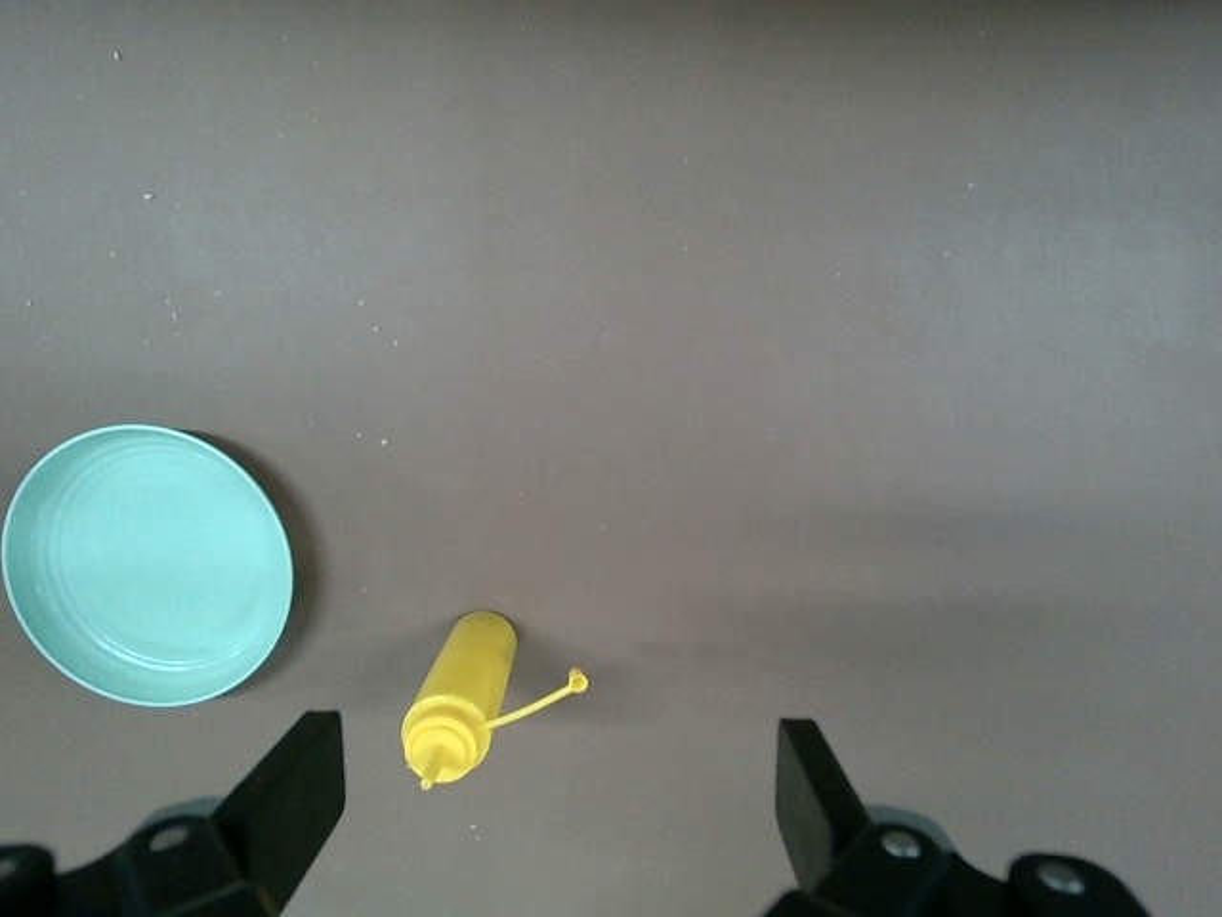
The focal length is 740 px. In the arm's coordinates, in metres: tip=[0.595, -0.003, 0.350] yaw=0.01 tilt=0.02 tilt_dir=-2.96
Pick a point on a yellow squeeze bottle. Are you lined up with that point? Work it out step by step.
Yellow squeeze bottle: at (451, 721)
Spot straight below the gripper: (604, 487)
Offset right in the picture: about -0.077 m
Offset up in the picture: about -0.097 m
Picture right, in the arm's axes = (cos(yaw), sin(yaw)) = (cos(0.01), sin(0.01)) = (1.000, 0.010)
Picture up, in the arm's axes = (-sin(yaw), cos(yaw)) = (-0.010, 1.000)
Move = offset right * picture right + offset up * picture up = -0.077 * (1.000, 0.010) + (-0.097) * (-0.010, 1.000) = (-0.076, -0.098) m
Goal = tip + move = (0.595, -0.003) + (-0.076, -0.098) = (0.519, -0.101) m
Distance to move = sqrt((-0.076)^2 + (-0.098)^2) = 0.124 m
Lined up (within 0.02 m)? 0.124 >= 0.02, so no
